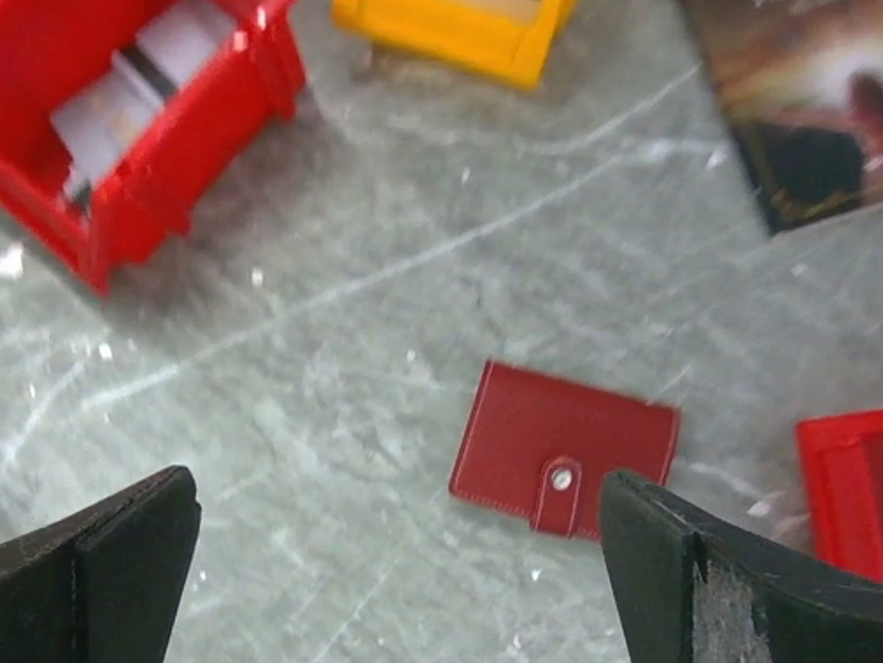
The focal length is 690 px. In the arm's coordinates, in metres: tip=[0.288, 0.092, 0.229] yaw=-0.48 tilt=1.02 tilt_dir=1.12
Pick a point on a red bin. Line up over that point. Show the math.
Red bin: pixel (37, 41)
Spot straight below the gripper: (436, 485)
Offset right in the image ≈ -0.209 m
Offset up in the image ≈ 0.227 m
Image right, in the arm's axes = (cos(yaw), sin(yaw)) = (cos(-0.48), sin(-0.48)) = (0.887, -0.462)
Image up, in the arm's axes = (-sin(yaw), cos(yaw)) = (0.462, 0.887)
Move = offset right × image right + offset up × image up = -0.209 × (0.887, -0.462) + 0.227 × (0.462, 0.887) = (-0.081, 0.298) m
New position = tip + move = (0.288, 0.092) + (-0.081, 0.298) = (0.207, 0.390) m
Distance to move = √((-0.081)² + 0.298²) = 0.309 m
Already lined up (within 0.02 m)? 0.309 ≥ 0.02, so no
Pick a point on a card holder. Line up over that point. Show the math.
Card holder: pixel (543, 441)
Spot straight below the gripper: (436, 485)
Offset right in the image ≈ 0.055 m
Offset up in the image ≈ 0.023 m
Image right, in the arm's axes = (cos(yaw), sin(yaw)) = (cos(-0.48), sin(-0.48)) = (0.887, -0.462)
Image up, in the arm's axes = (-sin(yaw), cos(yaw)) = (0.462, 0.887)
Move = offset right × image right + offset up × image up = 0.055 × (0.887, -0.462) + 0.023 × (0.462, 0.887) = (0.059, -0.005) m
New position = tip + move = (0.288, 0.092) + (0.059, -0.005) = (0.347, 0.087) m
Distance to move = √(0.059² + (-0.005)²) = 0.059 m
Already lined up (within 0.02 m)? 0.059 ≥ 0.02, so no
